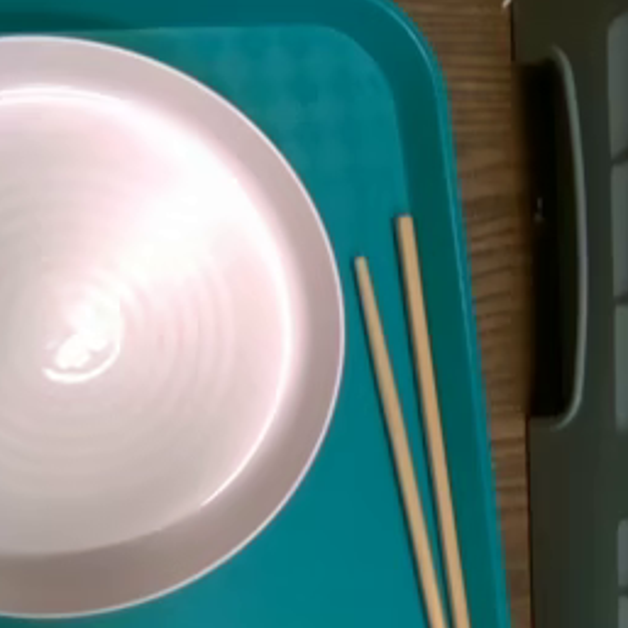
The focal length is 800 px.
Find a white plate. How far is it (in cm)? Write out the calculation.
Location: (37, 301)
Endpoints: (36, 37), (36, 614)
Size in the image = 614 - 37 = 577 px
True size ≈ 18.0 cm
Distance = focal length * true size / size in the image = 800 * 18.0 / 577 = 25.0 cm
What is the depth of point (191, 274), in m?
0.282
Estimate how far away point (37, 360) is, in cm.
26.4
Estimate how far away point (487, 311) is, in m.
0.341
